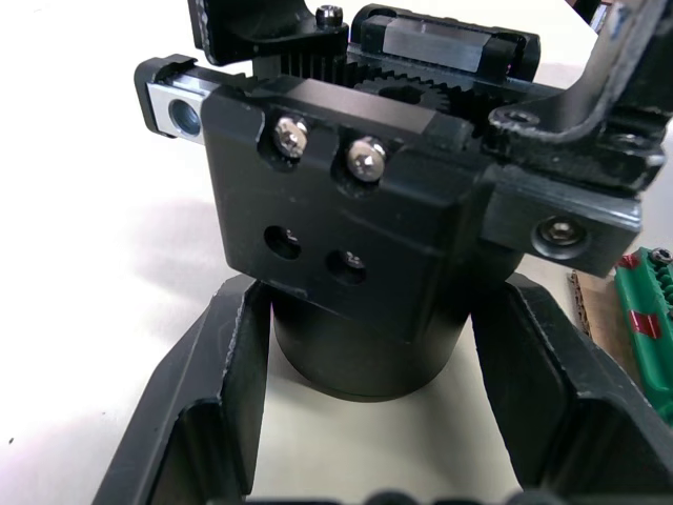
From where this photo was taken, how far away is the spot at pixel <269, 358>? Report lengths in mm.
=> 96 mm.
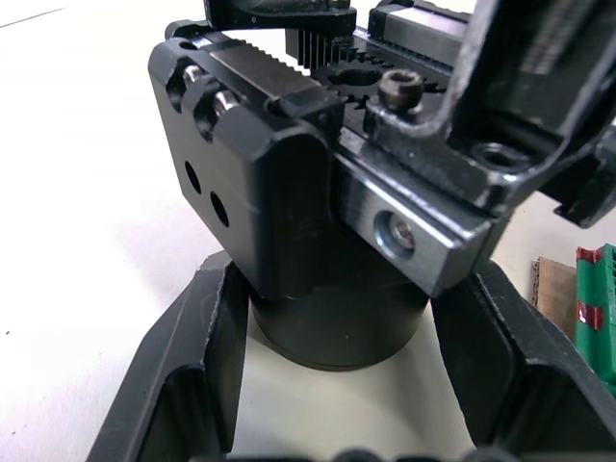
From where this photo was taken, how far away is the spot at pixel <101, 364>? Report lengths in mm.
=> 91 mm.
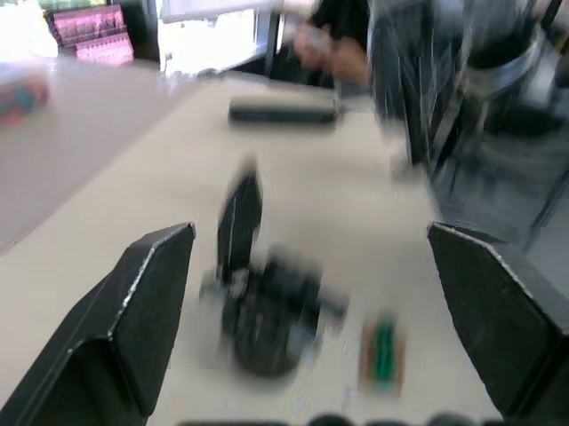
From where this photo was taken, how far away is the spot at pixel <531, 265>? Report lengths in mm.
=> 69 mm.
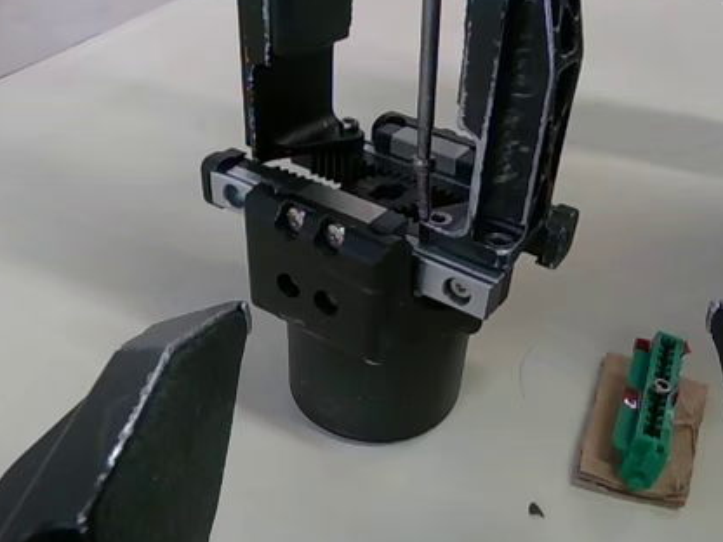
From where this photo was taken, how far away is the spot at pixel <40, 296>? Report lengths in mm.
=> 217 mm.
